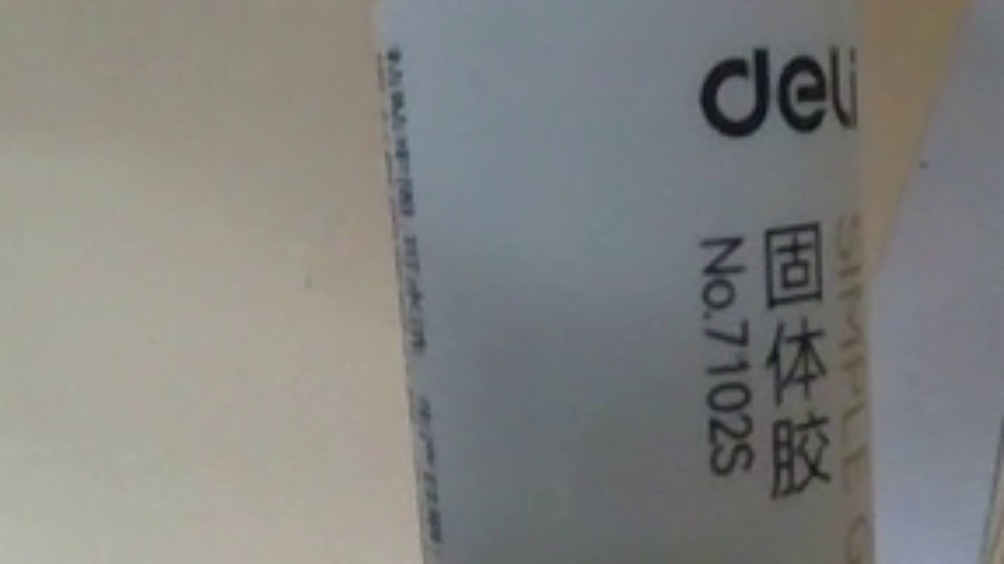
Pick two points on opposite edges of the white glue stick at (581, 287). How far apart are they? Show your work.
Physical span ≈ 2.3 cm
Edges: (402, 294), (860, 278)
Apparent span = sqrt((860 - 402)^2 + (294 - 278)^2) = 458 px
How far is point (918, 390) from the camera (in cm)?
11.0
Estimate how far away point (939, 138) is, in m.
0.10
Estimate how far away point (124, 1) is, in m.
0.10
